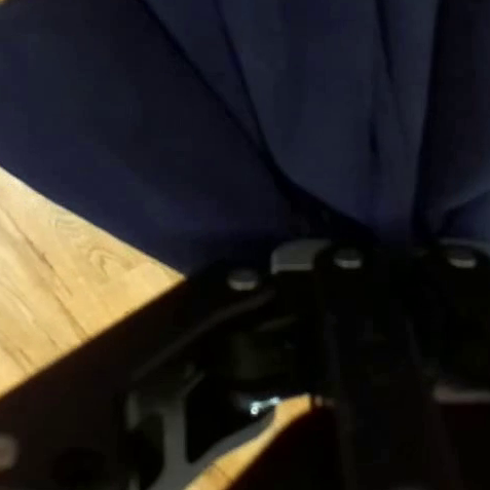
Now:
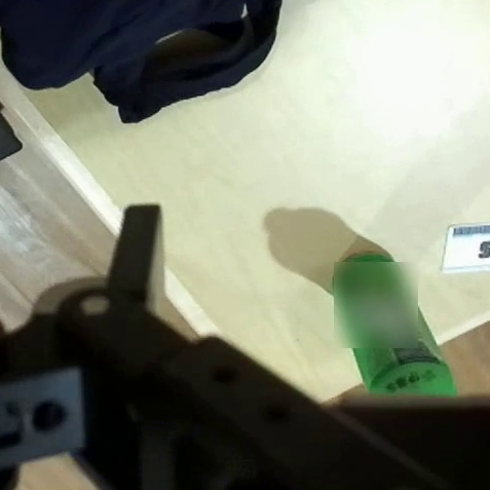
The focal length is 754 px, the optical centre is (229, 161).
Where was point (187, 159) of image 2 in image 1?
hidden
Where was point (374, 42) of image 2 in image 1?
out of view
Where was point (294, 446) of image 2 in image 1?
on the gripper
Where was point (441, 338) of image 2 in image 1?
hidden
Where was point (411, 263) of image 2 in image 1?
hidden
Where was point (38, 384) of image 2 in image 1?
on the gripper
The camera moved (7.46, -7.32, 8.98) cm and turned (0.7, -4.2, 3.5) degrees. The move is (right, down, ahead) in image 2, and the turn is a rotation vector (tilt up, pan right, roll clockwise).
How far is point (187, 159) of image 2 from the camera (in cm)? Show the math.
In image 1: hidden, so can't triangulate
Depth by eye ≈ 63.8 cm
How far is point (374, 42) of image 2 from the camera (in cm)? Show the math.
In image 1: out of view, so can't triangulate
Depth by eye ≈ 60.4 cm
